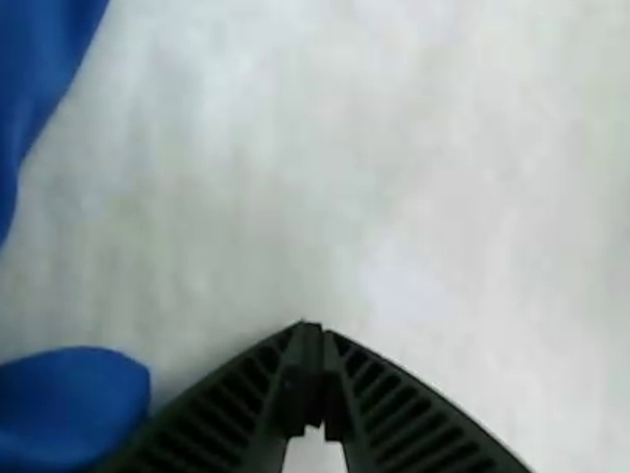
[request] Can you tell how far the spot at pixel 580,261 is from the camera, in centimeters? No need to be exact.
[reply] ~12 centimeters
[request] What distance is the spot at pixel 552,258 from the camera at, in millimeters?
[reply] ~121 millimeters
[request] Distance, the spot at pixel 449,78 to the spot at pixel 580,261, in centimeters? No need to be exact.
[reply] ~4 centimeters
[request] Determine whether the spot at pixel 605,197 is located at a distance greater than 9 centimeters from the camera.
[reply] Yes
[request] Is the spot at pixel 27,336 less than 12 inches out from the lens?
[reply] Yes
